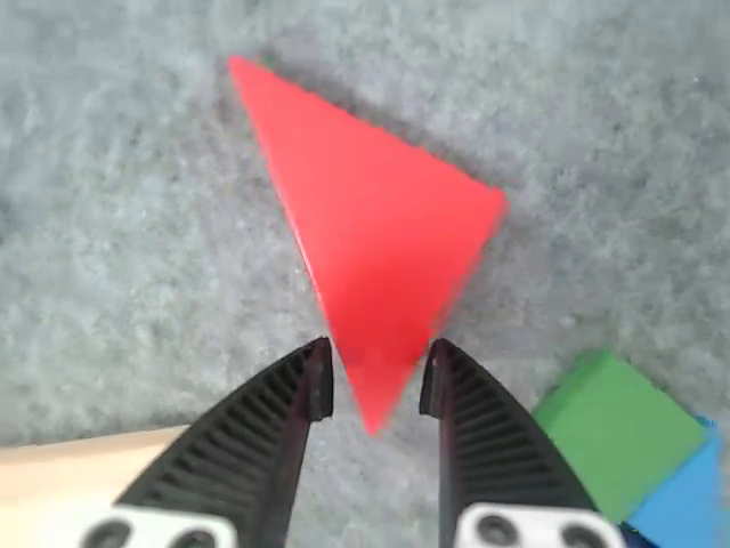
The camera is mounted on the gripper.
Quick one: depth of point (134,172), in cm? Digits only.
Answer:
12.5
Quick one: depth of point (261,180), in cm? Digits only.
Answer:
12.5
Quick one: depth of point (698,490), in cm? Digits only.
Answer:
13.6
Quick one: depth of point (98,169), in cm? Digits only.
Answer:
12.5
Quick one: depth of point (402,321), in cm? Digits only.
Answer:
12.3
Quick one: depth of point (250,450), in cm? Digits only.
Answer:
8.8
